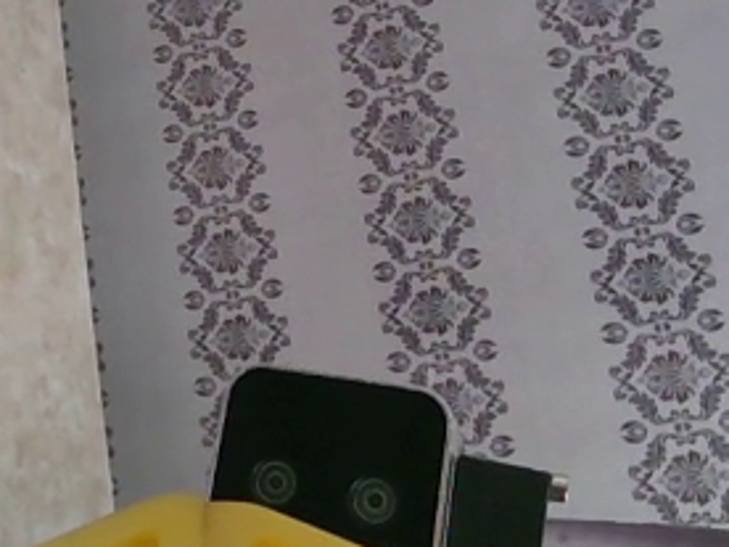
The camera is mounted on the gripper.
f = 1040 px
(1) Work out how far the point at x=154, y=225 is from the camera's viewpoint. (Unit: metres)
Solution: 0.724 metres
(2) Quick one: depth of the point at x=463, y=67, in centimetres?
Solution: 70.3 centimetres
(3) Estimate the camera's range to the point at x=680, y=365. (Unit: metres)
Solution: 0.674 metres
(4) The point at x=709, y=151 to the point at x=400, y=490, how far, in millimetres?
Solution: 540 millimetres
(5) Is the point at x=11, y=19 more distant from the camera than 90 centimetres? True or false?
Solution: false
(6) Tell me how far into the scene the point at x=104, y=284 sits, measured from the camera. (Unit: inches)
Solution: 28.6 inches
